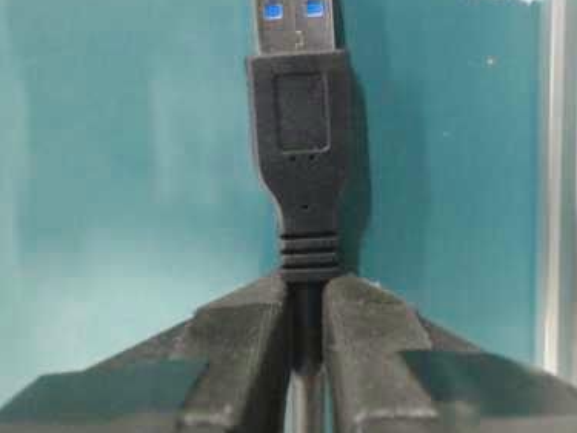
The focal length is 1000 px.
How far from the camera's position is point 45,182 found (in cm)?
16.2

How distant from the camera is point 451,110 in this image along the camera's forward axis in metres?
0.156

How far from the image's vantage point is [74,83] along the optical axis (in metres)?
0.157

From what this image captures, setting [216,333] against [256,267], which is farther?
[256,267]

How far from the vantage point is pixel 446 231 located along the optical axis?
162mm

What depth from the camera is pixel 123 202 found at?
0.163 metres

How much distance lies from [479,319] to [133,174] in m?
0.062

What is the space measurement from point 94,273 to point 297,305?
35 mm

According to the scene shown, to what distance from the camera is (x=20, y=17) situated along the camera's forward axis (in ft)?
0.508

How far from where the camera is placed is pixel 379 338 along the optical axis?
0.114 metres

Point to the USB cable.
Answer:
(297,131)

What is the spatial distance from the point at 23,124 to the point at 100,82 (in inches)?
0.56

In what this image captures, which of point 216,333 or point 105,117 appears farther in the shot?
point 105,117

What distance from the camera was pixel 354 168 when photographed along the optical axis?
0.159 metres

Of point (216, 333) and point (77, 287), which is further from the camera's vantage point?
point (77, 287)

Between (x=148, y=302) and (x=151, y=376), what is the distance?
0.076 metres

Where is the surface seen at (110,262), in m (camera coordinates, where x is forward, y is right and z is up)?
(0.166, -0.029, -0.008)

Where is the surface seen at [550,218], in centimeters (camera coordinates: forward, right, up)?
(15.0, 4.0, 0.0)
